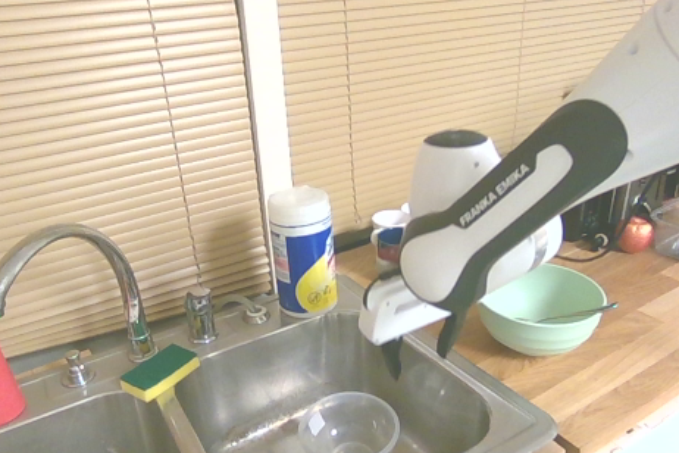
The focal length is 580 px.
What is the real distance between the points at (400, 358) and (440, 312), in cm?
8.2
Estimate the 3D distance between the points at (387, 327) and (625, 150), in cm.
37.1
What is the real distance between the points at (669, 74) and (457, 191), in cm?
25.5
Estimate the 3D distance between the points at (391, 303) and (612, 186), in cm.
31.2
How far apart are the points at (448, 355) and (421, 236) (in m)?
0.337
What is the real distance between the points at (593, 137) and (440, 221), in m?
0.156
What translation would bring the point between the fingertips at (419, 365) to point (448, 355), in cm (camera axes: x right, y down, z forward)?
4.3, -1.3, 0.5
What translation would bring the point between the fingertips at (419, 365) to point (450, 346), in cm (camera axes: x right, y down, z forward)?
4.2, -2.8, -0.5
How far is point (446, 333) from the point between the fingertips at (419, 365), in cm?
5.9
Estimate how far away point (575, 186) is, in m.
0.435
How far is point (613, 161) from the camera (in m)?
0.417
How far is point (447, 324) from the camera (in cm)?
80.7
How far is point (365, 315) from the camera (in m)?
0.715
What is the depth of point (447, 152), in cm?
61.1
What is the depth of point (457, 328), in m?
0.806
